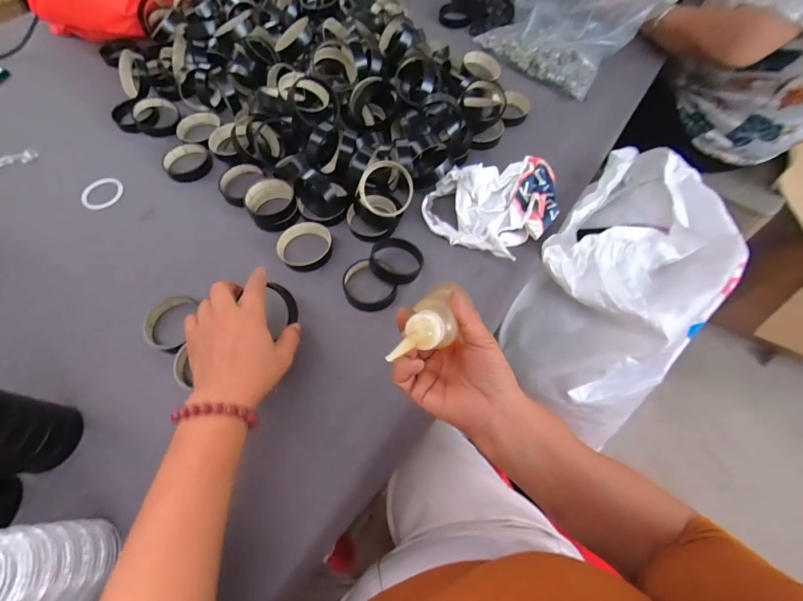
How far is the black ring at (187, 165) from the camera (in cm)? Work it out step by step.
Opposite edges: (161, 162), (212, 162)
True size: about 7.9 cm
Size in pixels = 212 - 161 = 51 px
Focal length: about 370 px
Depth = focal length * true size / size in pixels = 370 * 7.9 / 51 = 57.3 cm
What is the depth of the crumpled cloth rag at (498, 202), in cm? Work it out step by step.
Opposite edges: (421, 209), (560, 209)
True size: about 18.7 cm
Size in pixels = 560 - 421 = 139 px
Depth = focal length * true size / size in pixels = 370 * 18.7 / 139 = 49.8 cm
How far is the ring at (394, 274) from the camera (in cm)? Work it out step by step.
Opposite edges: (368, 260), (424, 260)
True size: about 7.1 cm
Size in pixels = 424 - 368 = 56 px
Depth = focal length * true size / size in pixels = 370 * 7.1 / 56 = 46.9 cm
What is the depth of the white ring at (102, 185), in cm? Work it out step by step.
Opposite edges: (82, 204), (122, 184)
True size: about 6.9 cm
Size in pixels = sqrt((122 - 82)^2 + (204 - 184)^2) = 45 px
Depth = focal length * true size / size in pixels = 370 * 6.9 / 45 = 56.7 cm
